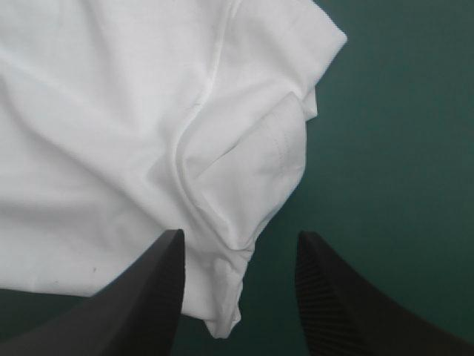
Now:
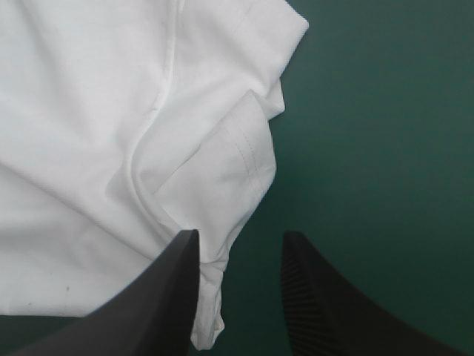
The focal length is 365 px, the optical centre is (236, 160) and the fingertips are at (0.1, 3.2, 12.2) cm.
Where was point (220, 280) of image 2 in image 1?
[244, 270]
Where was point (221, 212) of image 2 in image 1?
[254, 202]
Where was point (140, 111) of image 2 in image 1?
[184, 105]
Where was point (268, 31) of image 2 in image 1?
[310, 41]
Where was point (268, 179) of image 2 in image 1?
[297, 177]
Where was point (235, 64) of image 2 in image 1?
[277, 68]
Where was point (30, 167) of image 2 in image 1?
[77, 149]
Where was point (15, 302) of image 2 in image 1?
[41, 279]
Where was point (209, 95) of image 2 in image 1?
[250, 95]
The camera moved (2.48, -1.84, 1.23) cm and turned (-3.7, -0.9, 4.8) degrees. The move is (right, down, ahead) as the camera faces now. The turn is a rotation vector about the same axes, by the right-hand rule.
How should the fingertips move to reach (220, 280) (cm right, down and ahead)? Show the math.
Same point in image 1: (244, 270)
Lens distortion: small
With the camera's turn undone = (244, 270) rotated by (3.7, 0.9, -4.8) degrees = (258, 244)
Shift in x = 258 - 220 = 38 px
Pixels from centre = 258 - 236 = 22 px
Depth = (focal length * move right - pixels from centre * move ahead) / shift = (365 * 2.48 - 22 * 1.23) / 38 = (905.2 - 27.06) / 38 = 878.14 / 38 = 23.1 cm
Right of the camera = (x - centre x) * depth / focal length = (220 - 236) * 23.1 / 365 = -1.0 cm
Down from the camera = (y - centre y) * depth / focal length = (280 - 160) * 23.1 / 365 = 7.6 cm
From the fingertips = (right, down, depth) - fingertips = (-1.0, 7.6, 23.1) - (0.1, 3.2, 12.2) = (-1.1, 4.4, 10.9) cm
Between the fingers? no
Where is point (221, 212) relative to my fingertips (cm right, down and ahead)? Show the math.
Same point in image 1: (254, 202)
Lens distortion: small
With the camera's turn undone = (254, 202) rotated by (3.7, 0.9, -4.8) degrees = (262, 176)
Shift in x = 262 - 221 = 41 px
Pixels from centre = 262 - 236 = 26 px
Depth = (focal length * move right - pixels from centre * move ahead) / shift = (365 * 2.48 - 26 * 1.23) / 41 = (905.2 - 31.98) / 41 = 873.22 / 41 = 21.3 cm
Right of the camera = (x - centre x) * depth / focal length = (221 - 236) * 21.3 / 365 = -0.9 cm
Down from the camera = (y - centre y) * depth / focal length = (212 - 160) * 21.3 / 365 = 3.0 cm
From the fingertips = (right, down, depth) - fingertips = (-0.9, 3.0, 21.3) - (0.1, 3.2, 12.2) = (-1.0, -0.2, 9.1) cm
Between the fingers? no
